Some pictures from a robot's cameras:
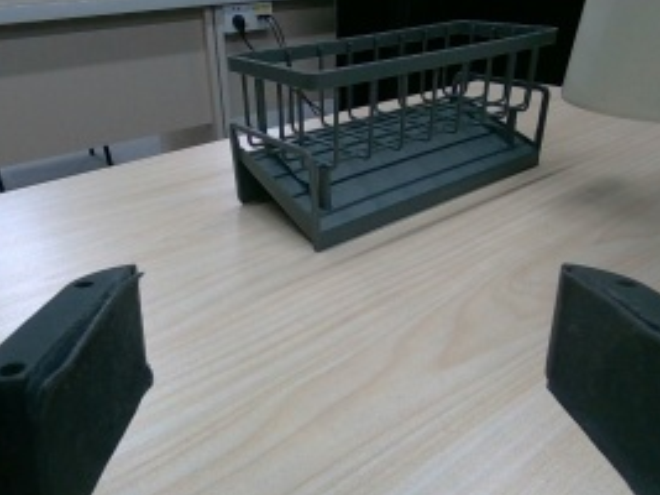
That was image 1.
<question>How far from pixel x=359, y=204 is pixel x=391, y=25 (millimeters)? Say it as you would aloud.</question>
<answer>one thousand three hundred seventy-two millimetres</answer>
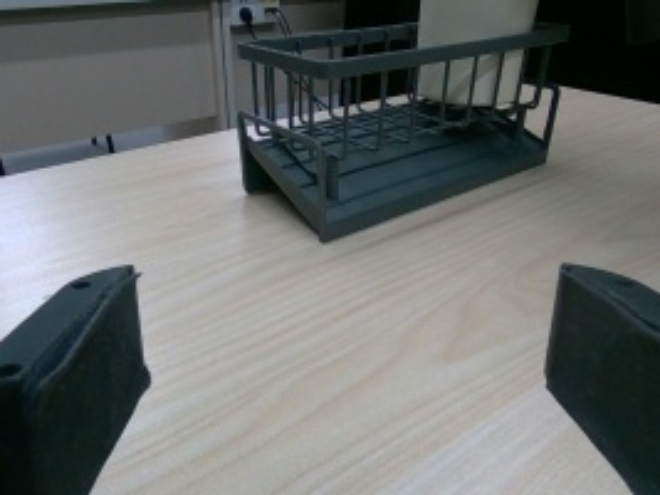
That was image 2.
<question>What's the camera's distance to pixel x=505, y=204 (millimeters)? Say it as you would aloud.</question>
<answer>three hundred seventy-seven millimetres</answer>
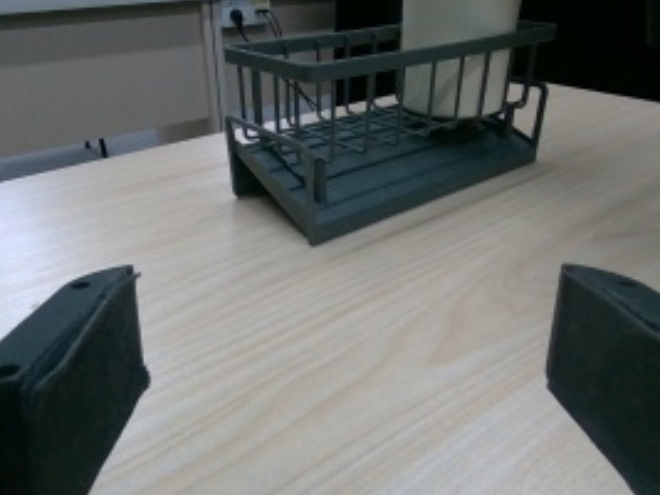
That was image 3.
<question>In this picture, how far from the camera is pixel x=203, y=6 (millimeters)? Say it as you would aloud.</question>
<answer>one thousand five hundred seventy-one millimetres</answer>
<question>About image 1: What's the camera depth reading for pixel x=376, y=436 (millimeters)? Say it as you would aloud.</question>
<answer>one hundred ninety-nine millimetres</answer>
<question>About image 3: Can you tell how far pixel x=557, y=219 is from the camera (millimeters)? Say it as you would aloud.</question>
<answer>three hundred fifty-five millimetres</answer>
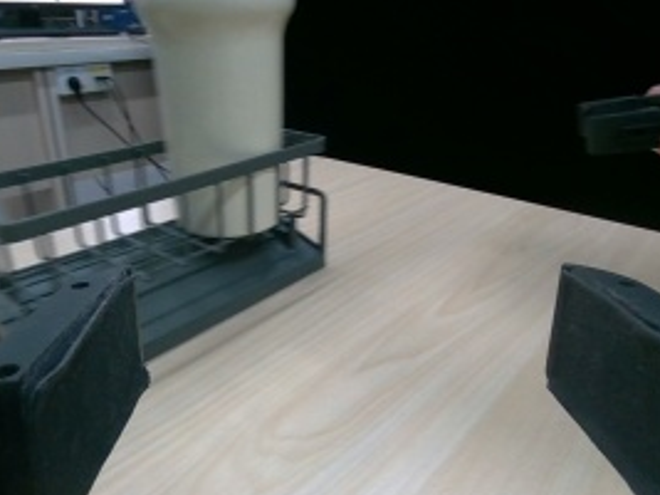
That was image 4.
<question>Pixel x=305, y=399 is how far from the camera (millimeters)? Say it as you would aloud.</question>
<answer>two hundred eighty-five millimetres</answer>
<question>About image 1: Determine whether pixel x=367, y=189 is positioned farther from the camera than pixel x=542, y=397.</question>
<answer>yep</answer>
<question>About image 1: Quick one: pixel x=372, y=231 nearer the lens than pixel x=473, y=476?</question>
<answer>nope</answer>
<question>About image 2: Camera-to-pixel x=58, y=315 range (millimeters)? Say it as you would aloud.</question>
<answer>seventy-three millimetres</answer>
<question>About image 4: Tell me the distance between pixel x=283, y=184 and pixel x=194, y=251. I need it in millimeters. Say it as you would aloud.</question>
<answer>eighty millimetres</answer>
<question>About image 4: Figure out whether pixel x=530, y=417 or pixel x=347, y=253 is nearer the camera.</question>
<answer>pixel x=530, y=417</answer>
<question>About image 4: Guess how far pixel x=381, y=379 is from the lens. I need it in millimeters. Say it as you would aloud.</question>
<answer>three hundred four millimetres</answer>
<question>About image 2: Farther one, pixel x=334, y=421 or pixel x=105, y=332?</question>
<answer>pixel x=334, y=421</answer>
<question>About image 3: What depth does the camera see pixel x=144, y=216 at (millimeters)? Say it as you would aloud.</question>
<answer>three hundred fifty-eight millimetres</answer>
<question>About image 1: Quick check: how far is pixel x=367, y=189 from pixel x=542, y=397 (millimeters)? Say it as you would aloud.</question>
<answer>one hundred eighty millimetres</answer>
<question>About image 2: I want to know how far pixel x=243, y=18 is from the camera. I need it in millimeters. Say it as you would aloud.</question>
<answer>one thousand six hundred forty-two millimetres</answer>
